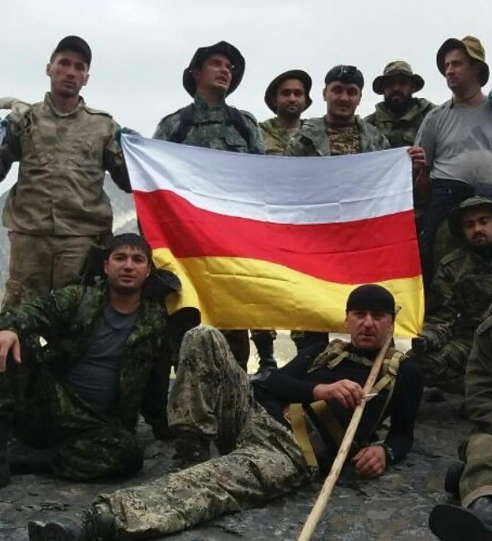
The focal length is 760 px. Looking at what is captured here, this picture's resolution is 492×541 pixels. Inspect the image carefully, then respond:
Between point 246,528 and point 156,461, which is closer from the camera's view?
point 246,528

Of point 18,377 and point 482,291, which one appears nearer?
point 18,377

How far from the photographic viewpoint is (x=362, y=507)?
5437 mm

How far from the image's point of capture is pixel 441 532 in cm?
433

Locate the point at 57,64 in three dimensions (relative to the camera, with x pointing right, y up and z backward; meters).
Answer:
(-1.92, 2.10, -7.87)

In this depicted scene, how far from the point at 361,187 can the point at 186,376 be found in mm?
3480

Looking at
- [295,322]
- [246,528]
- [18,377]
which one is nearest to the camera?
[246,528]

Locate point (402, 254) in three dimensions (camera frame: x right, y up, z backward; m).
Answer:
(1.58, 0.17, -7.67)

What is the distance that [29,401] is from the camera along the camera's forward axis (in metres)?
6.17

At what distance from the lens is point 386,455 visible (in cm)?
589

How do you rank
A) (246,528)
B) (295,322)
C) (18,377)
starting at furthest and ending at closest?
(295,322) > (18,377) > (246,528)

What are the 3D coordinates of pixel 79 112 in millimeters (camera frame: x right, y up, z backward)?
(-1721, 1637, -7987)

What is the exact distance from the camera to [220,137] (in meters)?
8.63

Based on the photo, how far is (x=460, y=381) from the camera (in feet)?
25.9

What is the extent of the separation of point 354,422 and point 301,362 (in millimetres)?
907

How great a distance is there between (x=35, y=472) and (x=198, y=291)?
83.0 inches

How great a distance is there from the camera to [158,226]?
7407mm

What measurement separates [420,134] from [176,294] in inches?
146

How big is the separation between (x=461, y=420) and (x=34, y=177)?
5.07 metres

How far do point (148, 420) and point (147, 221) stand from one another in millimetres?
1894

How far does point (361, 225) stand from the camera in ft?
26.1

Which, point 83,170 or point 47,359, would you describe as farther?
point 83,170

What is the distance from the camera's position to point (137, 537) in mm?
4712
